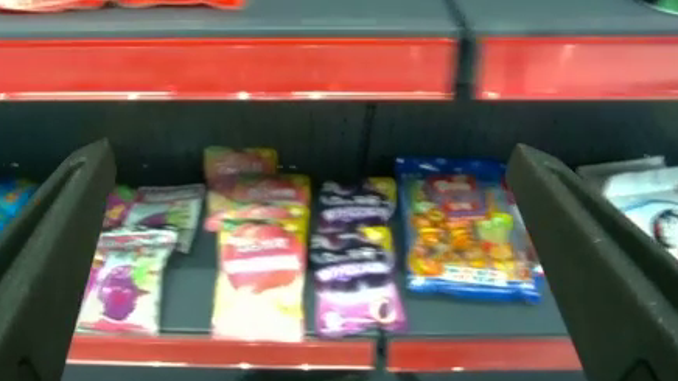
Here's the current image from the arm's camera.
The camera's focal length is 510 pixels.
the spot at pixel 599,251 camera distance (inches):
3.9
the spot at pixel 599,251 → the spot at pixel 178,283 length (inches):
24.5
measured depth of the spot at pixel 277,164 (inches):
31.5
